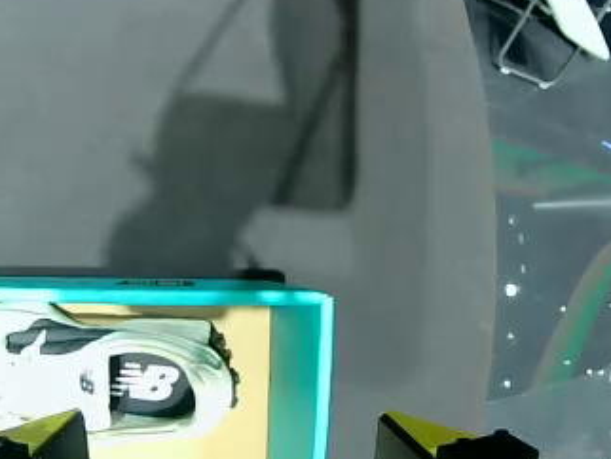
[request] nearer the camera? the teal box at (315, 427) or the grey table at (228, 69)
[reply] The teal box is closest.
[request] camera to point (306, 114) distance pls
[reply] The camera is 40.0 cm from point (306, 114).
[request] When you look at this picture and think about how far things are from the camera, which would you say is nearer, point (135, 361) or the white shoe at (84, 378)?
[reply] The white shoe at (84, 378), by the look of it.
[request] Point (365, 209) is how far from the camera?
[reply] 41.1 cm from the camera.
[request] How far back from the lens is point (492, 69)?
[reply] 153.1 cm.
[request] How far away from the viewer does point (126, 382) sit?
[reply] Point (126, 382) sits about 28.1 cm away.
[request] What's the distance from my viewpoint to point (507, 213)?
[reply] The camera is 148.3 cm from point (507, 213).
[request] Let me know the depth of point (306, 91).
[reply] 40.3 cm.
